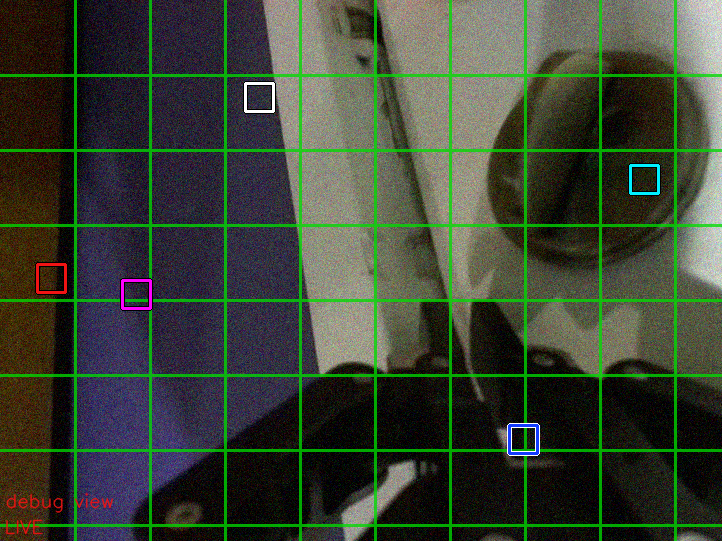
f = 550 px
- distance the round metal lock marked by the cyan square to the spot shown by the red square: 0.47m
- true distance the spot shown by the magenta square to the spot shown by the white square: 0.17m
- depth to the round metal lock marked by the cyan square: 0.15m
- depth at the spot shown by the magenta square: 0.39m
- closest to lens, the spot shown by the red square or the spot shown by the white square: The spot shown by the white square
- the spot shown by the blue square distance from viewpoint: 0.12m
